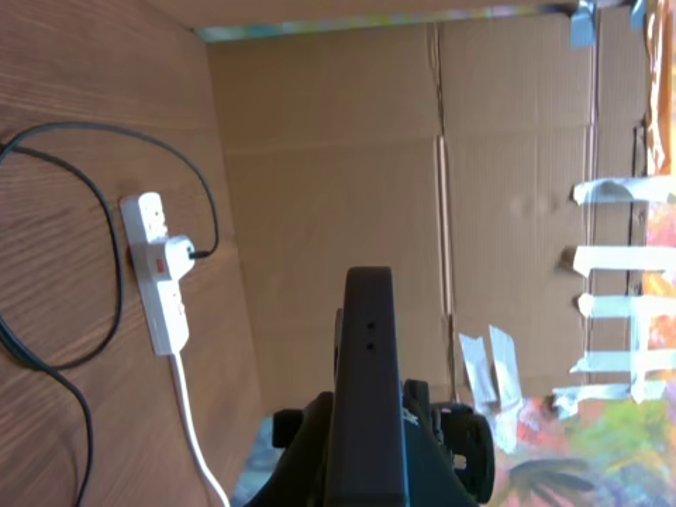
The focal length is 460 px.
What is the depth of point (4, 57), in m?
0.380
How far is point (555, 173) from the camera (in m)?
0.921
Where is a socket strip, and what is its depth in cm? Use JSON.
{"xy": [140, 206], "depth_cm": 53.1}
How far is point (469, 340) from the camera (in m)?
1.014
